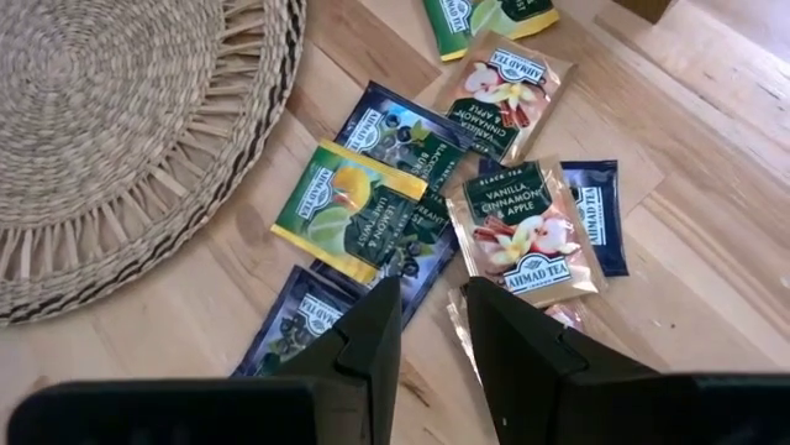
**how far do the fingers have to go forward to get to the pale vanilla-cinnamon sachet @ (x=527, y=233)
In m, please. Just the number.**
0.095

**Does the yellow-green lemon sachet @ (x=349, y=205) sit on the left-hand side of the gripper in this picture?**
yep

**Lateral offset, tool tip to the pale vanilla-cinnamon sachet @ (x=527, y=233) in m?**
0.054 to the right

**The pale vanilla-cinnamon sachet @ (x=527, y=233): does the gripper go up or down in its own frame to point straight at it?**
down

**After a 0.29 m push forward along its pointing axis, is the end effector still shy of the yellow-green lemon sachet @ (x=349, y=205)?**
nope

